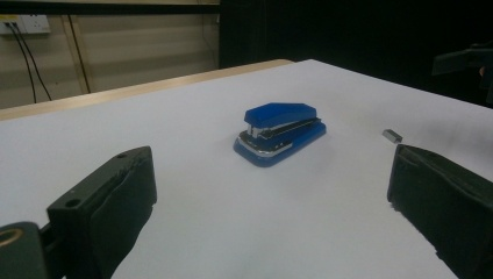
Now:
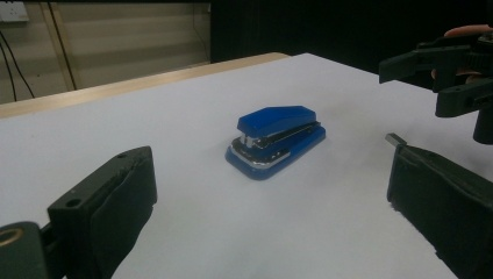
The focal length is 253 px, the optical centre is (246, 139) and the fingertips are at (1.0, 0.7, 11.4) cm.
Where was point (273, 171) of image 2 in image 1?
[277, 160]
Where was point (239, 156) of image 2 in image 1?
[245, 146]
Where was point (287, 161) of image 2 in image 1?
[290, 151]
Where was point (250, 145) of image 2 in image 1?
[256, 136]
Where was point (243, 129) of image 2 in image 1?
[249, 121]
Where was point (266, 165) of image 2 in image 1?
[271, 153]
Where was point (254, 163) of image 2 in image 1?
[259, 151]
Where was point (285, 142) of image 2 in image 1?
[288, 135]
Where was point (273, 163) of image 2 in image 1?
[277, 152]
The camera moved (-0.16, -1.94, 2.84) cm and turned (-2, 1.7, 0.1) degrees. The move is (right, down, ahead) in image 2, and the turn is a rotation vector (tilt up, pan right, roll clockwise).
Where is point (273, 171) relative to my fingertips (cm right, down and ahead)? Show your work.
Match in image 1: (277, 160)
Lens distortion: small
Corrected for the turn = (277, 160) rotated by (2, -1.7, -0.1) degrees = (269, 151)
Disparity in y = 151 - 171 = -20 px
Pixels from centre = 151 - 139 = 12 px
Depth = (focal length * move down - pixels from centre * move ahead) / disparity = (253 * (-1.94) - 12 * 2.84) / (-20) = (-490.82 - 34.08) / (-20) = -524.9 / (-20) = 26.2 cm
Right of the camera = (x - centre x) * depth / focal length = (273 - 246) * 26.2 / 253 = 2.8 cm
Down from the camera = (y - centre y) * depth / focal length = (171 - 139) * 26.2 / 253 = 3.3 cm
Offset = (right, down, depth) - fingertips = (2.8, 3.3, 26.2) - (1.0, 0.7, 11.4) = (1.8, 2.6, 14.8) cm
Between the fingers? no
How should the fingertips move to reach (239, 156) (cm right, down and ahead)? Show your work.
Match in image 1: (245, 146)
Lens distortion: small
Corrected for the turn = (245, 146) rotated by (2, -1.7, -0.1) degrees = (237, 137)
Disparity in y = 137 - 156 = -19 px
Pixels from centre = 137 - 139 = -2 px
Depth = (focal length * move down - pixels from centre * move ahead) / disparity = (253 * (-1.94) - (-2) * 2.84) / (-19) = (-490.82 - (-5.68)) / (-19) = -485.14 / (-19) = 25.5 cm
Right of the camera = (x - centre x) * depth / focal length = (239 - 246) * 25.5 / 253 = -0.7 cm
Down from the camera = (y - centre y) * depth / focal length = (156 - 139) * 25.5 / 253 = 1.7 cm
Offset = (right, down, depth) - fingertips = (-0.7, 1.7, 25.5) - (1.0, 0.7, 11.4) = (-1.7, 1.0, 14.1) cm
Between the fingers? no
